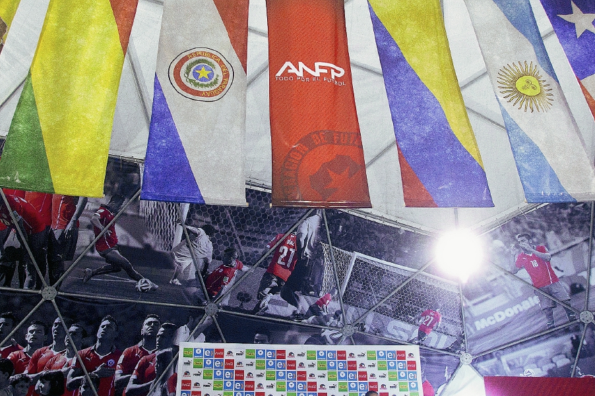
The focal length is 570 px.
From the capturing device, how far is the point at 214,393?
28.7 feet

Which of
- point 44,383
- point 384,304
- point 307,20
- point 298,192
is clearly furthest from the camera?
point 384,304

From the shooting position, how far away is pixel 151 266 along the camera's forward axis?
9.94 m

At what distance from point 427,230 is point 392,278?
1165 mm

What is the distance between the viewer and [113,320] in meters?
9.66

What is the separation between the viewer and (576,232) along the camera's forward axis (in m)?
10.3

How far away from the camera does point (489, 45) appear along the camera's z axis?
7.00 m

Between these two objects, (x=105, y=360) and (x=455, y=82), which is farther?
(x=105, y=360)

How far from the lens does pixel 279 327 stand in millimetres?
10465

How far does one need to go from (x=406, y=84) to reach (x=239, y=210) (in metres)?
4.73

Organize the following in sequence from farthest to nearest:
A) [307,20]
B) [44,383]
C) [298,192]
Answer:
[44,383] > [307,20] > [298,192]

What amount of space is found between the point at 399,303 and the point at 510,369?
2270 mm

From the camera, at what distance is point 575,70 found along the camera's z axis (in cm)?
718

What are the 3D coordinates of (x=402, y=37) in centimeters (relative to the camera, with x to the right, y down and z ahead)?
(125, -192, 689)

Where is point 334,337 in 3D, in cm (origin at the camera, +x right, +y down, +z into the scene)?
(68, 259, 1072)

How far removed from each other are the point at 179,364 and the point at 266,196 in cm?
337

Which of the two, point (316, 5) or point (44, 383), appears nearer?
point (316, 5)

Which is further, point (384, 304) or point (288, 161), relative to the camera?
point (384, 304)

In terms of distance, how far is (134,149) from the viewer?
9870mm

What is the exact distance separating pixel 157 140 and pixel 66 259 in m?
4.79

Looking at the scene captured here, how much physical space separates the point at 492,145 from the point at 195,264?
5.74m

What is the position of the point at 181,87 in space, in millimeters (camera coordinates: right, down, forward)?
(-1254, -1186, 6153)

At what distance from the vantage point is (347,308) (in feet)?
35.5
